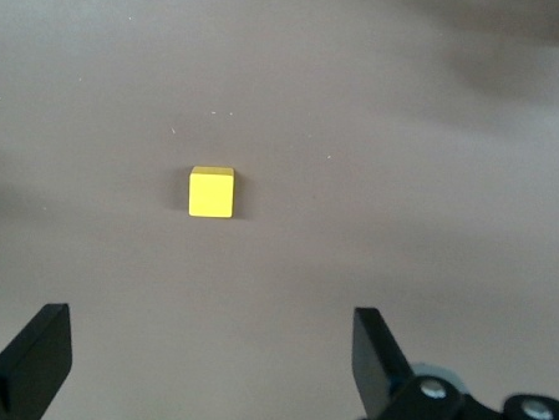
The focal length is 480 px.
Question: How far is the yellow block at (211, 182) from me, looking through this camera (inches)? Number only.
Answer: 21.8

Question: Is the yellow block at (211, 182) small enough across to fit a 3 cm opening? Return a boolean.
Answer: False

